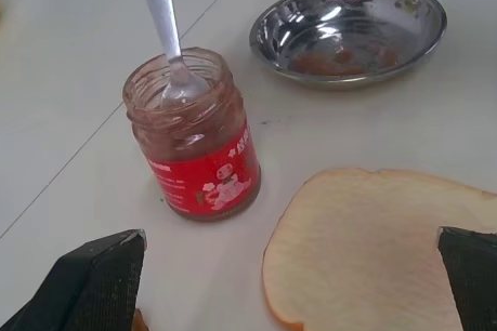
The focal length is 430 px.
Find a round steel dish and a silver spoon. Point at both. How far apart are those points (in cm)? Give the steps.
Round steel dish: at (349, 34), depth: about 33.8 cm
Silver spoon: at (185, 85), depth: about 19.9 cm
Gap in the image plane: about 13.4 cm
Depth gap = 33.8 - 19.9 = 13.9 cm
Total distance = sqrt(gap in the image plane^2 + depth gap^2) = sqrt(13.4^2 + 13.9^2) = 19.3 cm
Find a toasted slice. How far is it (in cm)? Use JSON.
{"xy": [354, 273], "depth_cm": 19.4}
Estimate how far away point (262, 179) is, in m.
0.258
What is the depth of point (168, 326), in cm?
20.5
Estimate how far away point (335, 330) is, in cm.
17.9
